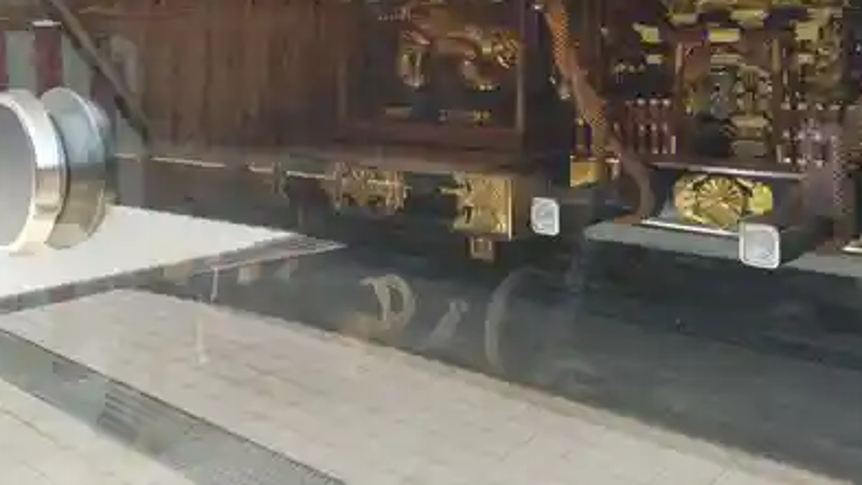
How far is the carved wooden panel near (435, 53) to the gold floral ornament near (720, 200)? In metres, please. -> 1.03 m.
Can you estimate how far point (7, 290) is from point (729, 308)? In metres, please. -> 3.19 m.
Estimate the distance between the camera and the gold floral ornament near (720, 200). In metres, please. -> 4.74 m.
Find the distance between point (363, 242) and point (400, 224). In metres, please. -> 0.19 m.
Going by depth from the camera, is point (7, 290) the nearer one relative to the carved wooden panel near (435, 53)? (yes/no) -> No.
